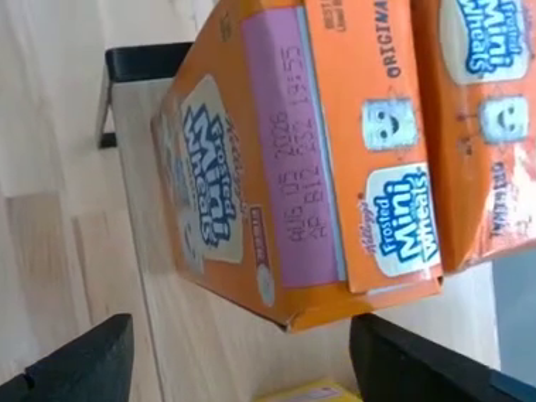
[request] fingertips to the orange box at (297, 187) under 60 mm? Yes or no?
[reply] Yes
